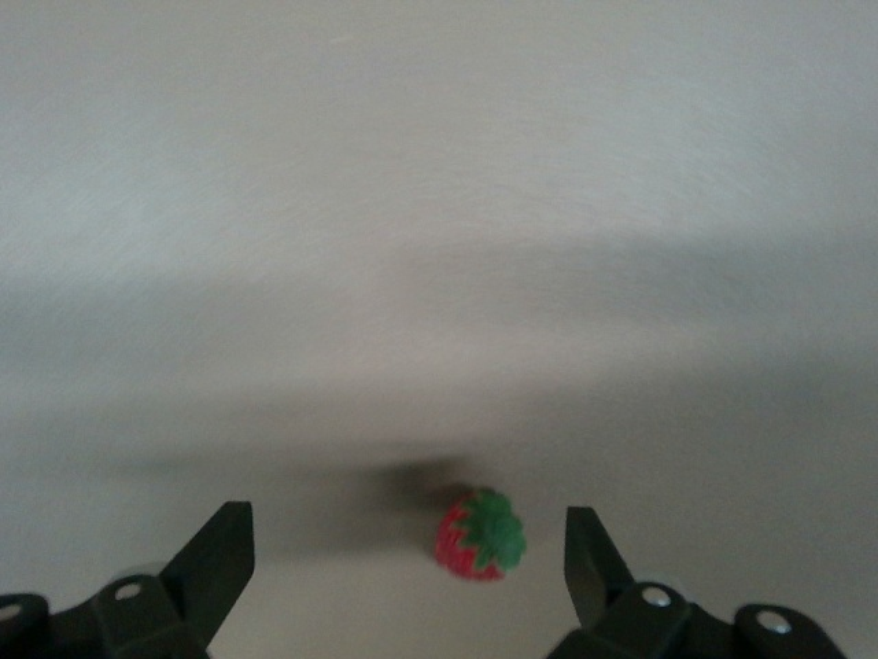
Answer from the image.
The real-world width of the strawberry is close to 2.9 centimetres.
